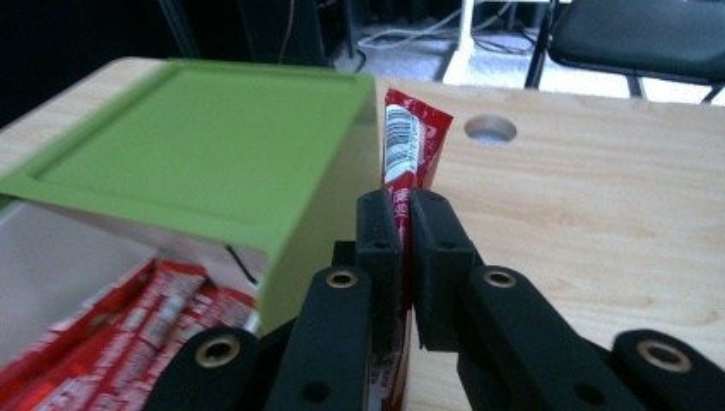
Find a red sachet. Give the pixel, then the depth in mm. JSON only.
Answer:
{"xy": [407, 144], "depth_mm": 127}

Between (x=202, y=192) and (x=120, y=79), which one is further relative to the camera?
(x=120, y=79)

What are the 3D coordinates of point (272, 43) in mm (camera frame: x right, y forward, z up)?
(-368, 1531, 666)

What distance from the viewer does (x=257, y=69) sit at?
219 mm

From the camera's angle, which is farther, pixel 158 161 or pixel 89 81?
pixel 89 81

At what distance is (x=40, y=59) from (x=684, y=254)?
4.278 ft

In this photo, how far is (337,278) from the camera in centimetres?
7.3

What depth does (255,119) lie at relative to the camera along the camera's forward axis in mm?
182

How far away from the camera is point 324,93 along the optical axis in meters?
0.19

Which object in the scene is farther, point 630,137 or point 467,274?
point 630,137

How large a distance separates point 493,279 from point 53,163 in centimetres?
19.3

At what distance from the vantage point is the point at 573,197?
0.959 feet

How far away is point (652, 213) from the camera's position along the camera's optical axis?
0.904 ft

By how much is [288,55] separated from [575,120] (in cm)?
142.8

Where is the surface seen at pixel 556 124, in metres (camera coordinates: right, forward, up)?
(0.189, 0.359, 0.078)

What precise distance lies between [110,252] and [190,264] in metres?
0.04

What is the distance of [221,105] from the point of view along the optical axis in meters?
0.19

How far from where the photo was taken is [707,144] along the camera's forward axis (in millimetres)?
321
